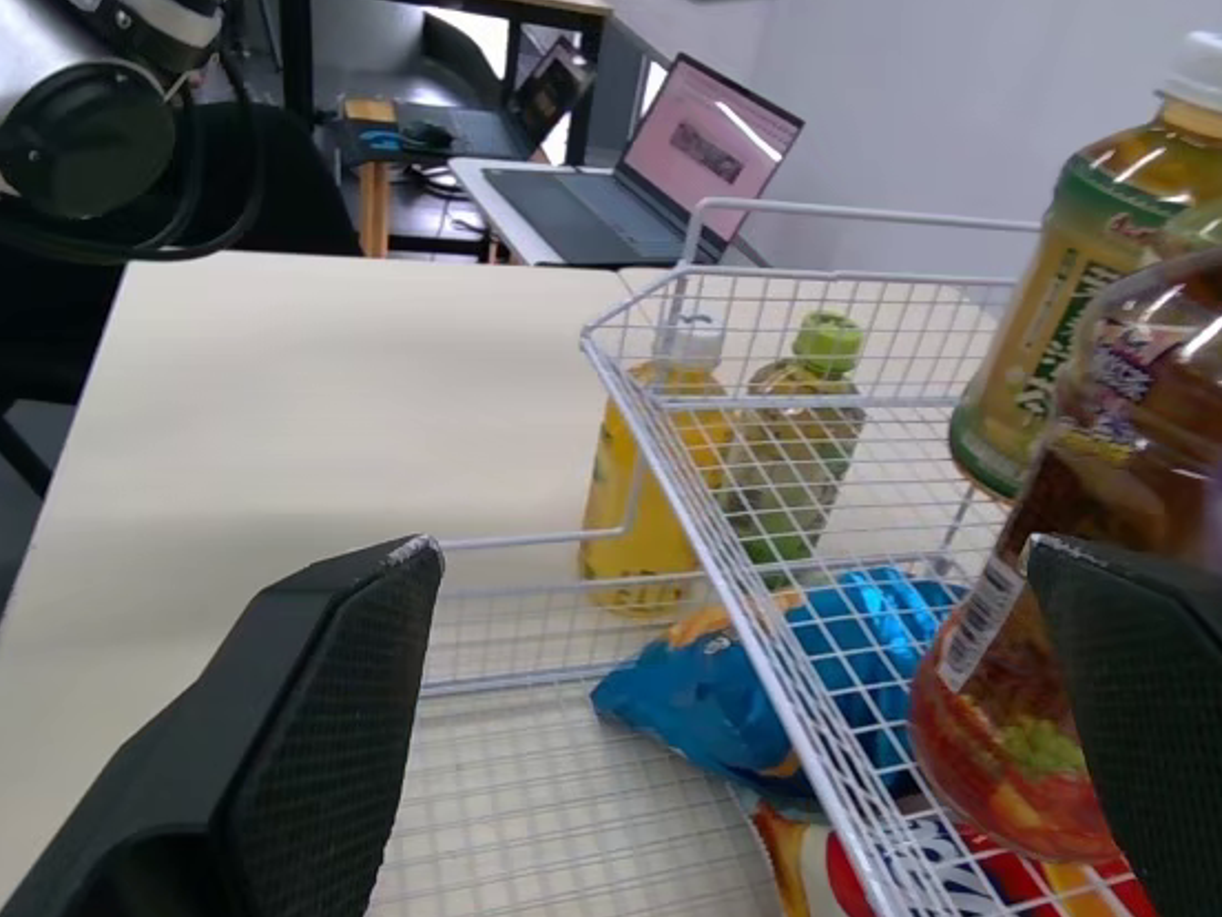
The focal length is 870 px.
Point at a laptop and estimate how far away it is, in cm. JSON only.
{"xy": [709, 140], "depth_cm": 122.2}
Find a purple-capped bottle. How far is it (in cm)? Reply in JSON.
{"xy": [1212, 439], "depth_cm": 13.6}
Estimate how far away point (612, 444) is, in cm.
38.2
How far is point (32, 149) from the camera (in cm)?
29.4
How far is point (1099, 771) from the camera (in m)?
0.089
